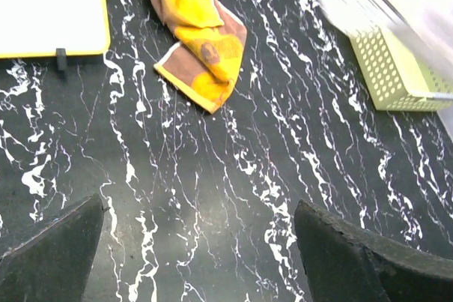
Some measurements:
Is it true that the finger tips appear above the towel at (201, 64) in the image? no
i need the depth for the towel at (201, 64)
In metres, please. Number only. 0.559
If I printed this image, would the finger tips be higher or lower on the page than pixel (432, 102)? lower
